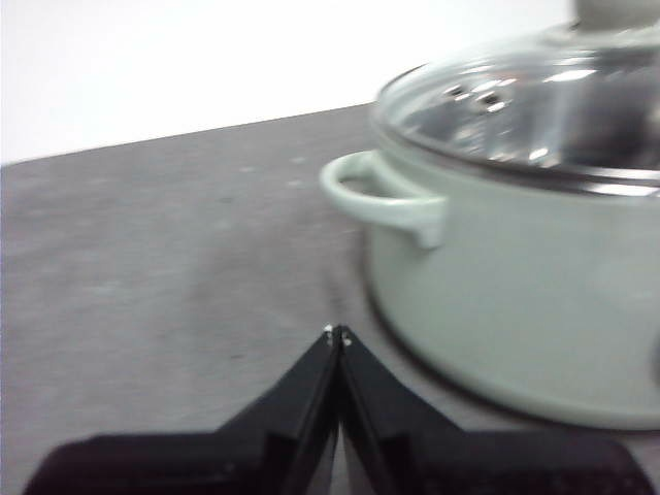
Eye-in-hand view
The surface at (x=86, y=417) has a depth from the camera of 28 cm.
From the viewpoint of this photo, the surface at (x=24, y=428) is 27 cm away.
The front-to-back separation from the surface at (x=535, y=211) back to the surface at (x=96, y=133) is 52 cm.
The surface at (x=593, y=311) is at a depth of 18 cm.
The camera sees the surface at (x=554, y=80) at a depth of 34 cm.
